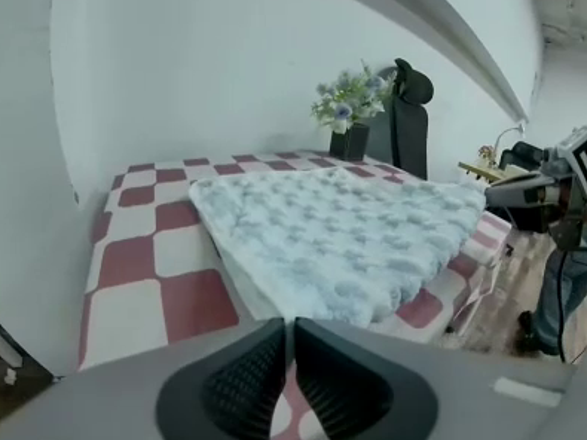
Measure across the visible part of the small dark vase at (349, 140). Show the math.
Actual size ≈ 11.7 cm
Endpoints: (331, 137), (366, 144)
Apparent size = √((366 - 331)² + (144 - 137)²) = 36 px
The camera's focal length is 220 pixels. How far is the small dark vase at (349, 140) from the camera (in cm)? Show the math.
Distance = focal length · actual size / apparent size = 220 · 11.7 / 36 = 71.5 cm
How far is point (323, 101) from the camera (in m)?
0.54
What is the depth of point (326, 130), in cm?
81.9
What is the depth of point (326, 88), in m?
0.50
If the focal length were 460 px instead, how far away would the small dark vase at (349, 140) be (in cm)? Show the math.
Distance = focal length · actual size / apparent size = 460 · 11.7 / 36 = 149.5 cm
